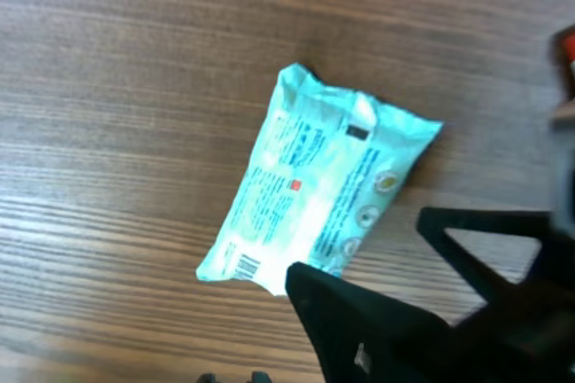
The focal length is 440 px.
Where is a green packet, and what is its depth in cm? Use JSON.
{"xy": [340, 142], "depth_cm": 20.5}
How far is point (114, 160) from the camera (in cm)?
23.4
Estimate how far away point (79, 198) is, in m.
0.25
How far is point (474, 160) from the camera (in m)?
0.24
